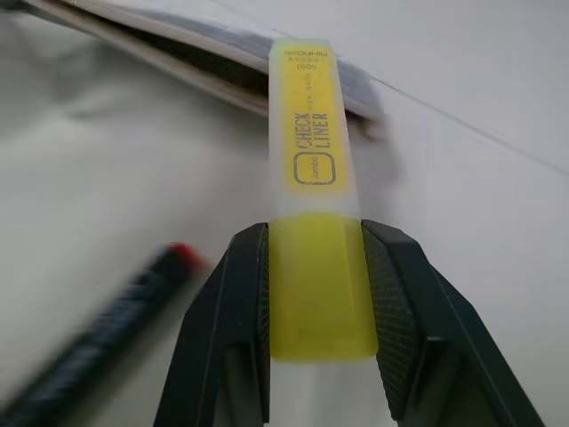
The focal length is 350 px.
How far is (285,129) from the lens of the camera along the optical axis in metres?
0.111

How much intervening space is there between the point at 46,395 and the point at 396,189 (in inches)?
6.92

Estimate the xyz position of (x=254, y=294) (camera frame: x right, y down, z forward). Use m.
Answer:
(-0.005, 0.015, 0.065)

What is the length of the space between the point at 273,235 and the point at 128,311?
0.243ft

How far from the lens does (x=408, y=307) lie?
6.3 centimetres

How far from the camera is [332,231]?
3.56 inches

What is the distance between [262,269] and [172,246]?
8.9 cm

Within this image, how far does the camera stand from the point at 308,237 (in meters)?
0.089

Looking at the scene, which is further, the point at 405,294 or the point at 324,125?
the point at 324,125

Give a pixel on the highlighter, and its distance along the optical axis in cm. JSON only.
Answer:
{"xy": [312, 221], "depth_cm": 9.2}

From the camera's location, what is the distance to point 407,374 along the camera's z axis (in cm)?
6.3

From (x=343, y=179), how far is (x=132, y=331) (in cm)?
9.3

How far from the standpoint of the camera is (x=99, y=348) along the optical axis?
4.77 inches

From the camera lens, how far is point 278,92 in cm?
12.2

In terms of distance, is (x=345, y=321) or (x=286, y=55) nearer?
(x=345, y=321)

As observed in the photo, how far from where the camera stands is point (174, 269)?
143 mm

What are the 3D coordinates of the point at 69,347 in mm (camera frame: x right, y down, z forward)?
(-73, 47, 121)
